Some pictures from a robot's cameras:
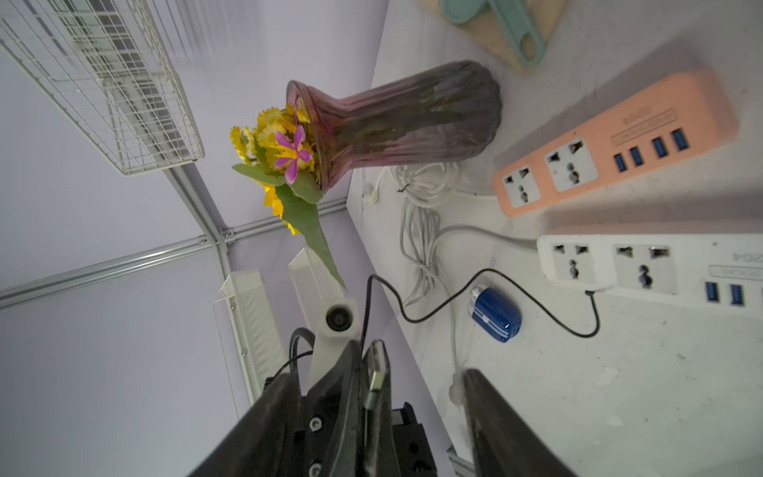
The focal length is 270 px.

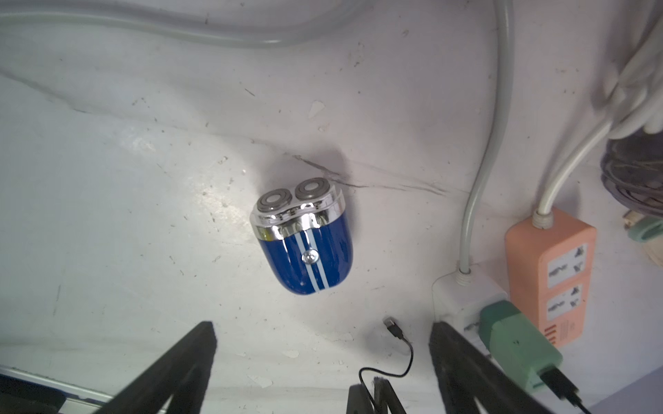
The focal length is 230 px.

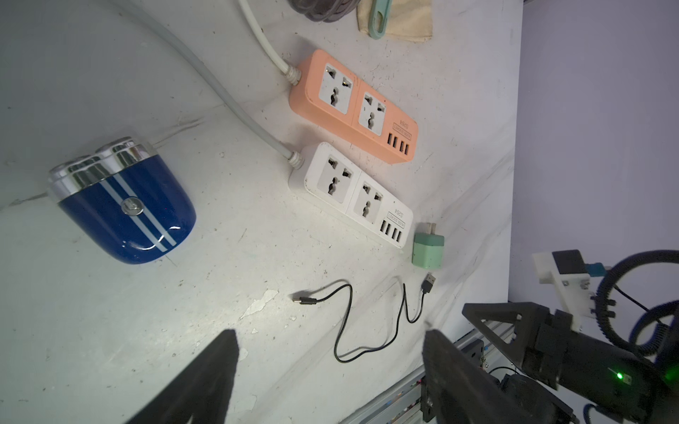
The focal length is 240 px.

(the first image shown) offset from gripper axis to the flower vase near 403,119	right by 25 millimeters, up by 63 millimeters
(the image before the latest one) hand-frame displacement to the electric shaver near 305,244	left by 12 millimeters, up by 10 millimeters, forward by 46 millimeters
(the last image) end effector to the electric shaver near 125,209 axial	65 millimeters
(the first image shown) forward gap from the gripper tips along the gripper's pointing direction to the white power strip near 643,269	109 millimeters
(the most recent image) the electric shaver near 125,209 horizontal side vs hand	left
